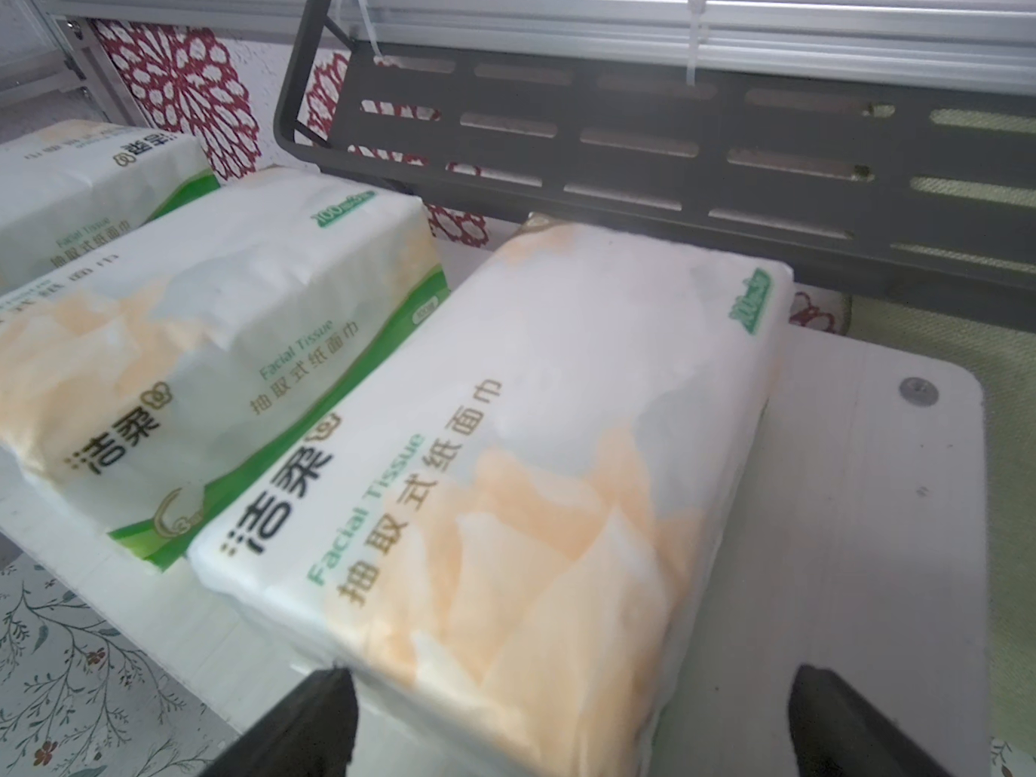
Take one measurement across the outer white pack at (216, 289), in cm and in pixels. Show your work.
Physical size ≈ 12.7 cm
Edges: (23, 470), (335, 179)
Size in the image = √((335 − 23)² + (470 − 179)²) = 427 px
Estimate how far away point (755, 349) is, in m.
0.121
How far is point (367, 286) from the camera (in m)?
0.182
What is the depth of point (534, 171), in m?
0.320
